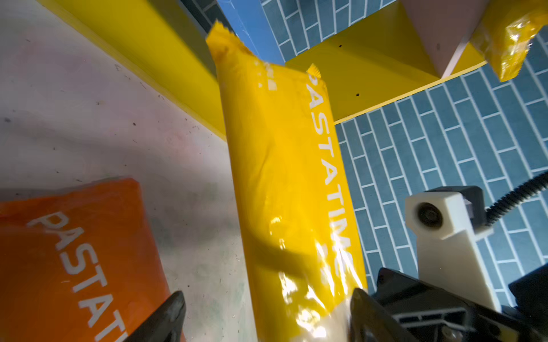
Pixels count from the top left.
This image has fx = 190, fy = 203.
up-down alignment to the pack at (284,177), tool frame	up by 2 inches
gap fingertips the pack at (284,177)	2 inches
